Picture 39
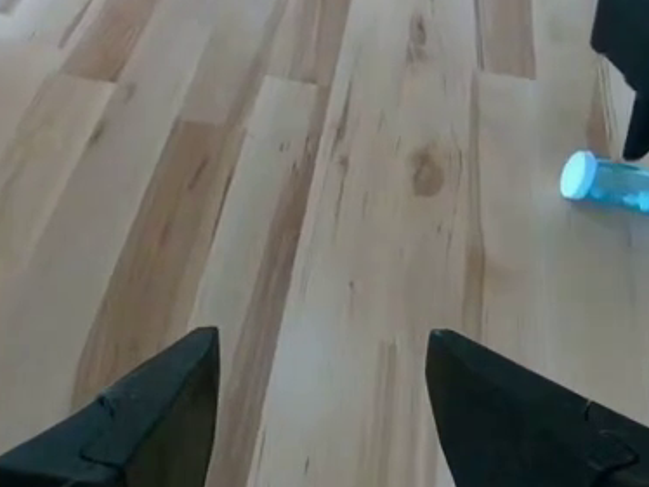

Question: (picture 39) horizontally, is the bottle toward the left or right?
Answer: Right

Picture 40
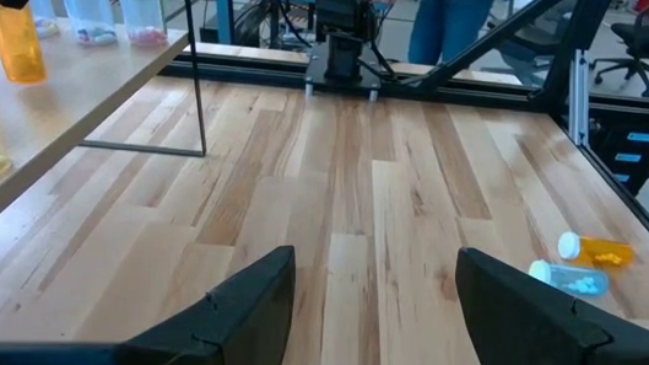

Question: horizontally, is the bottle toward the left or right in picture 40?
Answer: Left

